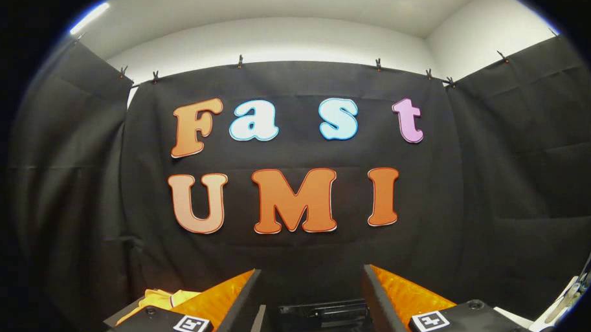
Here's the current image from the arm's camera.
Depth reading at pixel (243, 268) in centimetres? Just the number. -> 83.4
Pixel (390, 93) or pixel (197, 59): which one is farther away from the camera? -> pixel (197, 59)
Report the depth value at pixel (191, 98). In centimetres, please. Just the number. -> 98.2
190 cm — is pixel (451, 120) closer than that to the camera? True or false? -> True.
